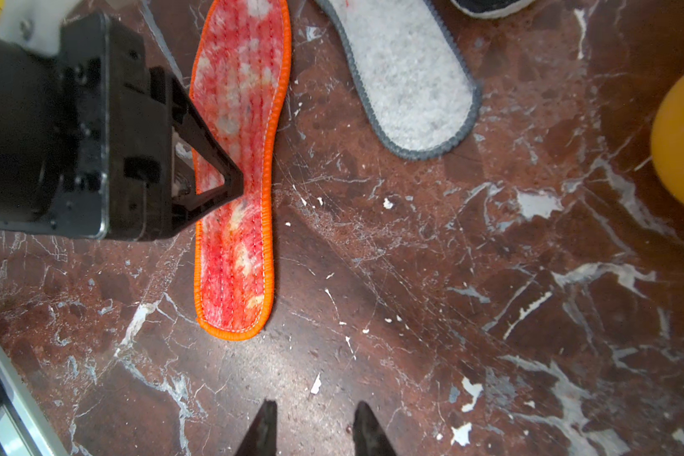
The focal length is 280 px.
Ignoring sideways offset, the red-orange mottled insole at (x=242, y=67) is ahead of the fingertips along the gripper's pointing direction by 168mm.
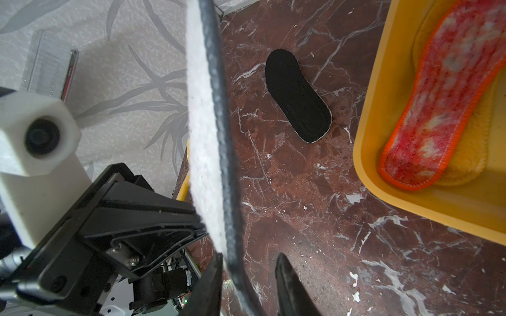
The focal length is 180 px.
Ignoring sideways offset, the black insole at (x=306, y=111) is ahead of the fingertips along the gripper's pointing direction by 264mm.
